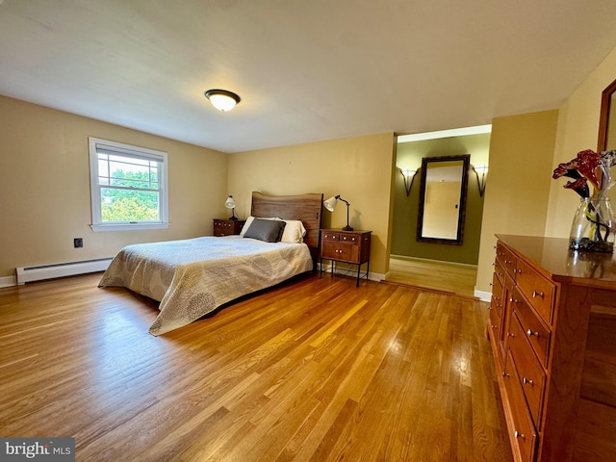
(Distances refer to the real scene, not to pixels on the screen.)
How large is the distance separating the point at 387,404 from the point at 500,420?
1.86ft

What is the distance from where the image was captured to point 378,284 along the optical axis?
3568 mm

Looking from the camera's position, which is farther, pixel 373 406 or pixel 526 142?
pixel 526 142

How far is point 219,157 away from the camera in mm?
5184

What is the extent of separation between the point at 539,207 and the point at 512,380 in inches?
96.1

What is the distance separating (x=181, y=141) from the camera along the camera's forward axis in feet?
14.5

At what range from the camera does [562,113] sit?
8.19ft

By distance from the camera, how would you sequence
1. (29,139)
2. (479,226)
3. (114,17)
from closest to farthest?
(114,17) < (29,139) < (479,226)

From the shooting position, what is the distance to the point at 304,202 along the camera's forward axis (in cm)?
415

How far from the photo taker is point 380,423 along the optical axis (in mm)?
1220

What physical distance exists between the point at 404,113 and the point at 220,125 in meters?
2.54

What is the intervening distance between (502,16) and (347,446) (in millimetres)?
2481

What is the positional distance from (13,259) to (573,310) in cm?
496

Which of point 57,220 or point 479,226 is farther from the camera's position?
point 479,226

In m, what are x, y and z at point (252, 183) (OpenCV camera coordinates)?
(-1.16, -0.99, 4.99)

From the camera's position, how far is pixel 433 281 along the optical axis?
3.68 metres

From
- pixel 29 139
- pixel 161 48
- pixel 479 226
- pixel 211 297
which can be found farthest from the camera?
pixel 479 226

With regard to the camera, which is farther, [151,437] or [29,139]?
[29,139]

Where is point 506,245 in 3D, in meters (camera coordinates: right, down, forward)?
(1.19, 0.09, 1.43)

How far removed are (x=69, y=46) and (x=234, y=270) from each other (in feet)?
7.47

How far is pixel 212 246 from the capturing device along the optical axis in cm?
312

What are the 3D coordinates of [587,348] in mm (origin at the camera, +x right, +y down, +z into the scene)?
(869, 366, 743)

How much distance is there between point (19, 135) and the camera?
2.90m
